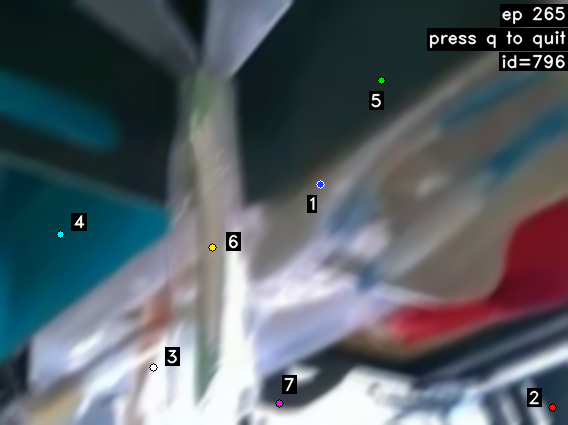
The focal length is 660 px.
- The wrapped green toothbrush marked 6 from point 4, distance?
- ~0.185 meters
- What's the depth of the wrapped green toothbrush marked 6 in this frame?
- ~0.127 meters
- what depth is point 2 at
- ~3.127 meters
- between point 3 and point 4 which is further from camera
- Point 3
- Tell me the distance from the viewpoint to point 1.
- ~0.207 meters
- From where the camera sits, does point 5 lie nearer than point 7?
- Yes
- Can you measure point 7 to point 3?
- ~0.224 meters
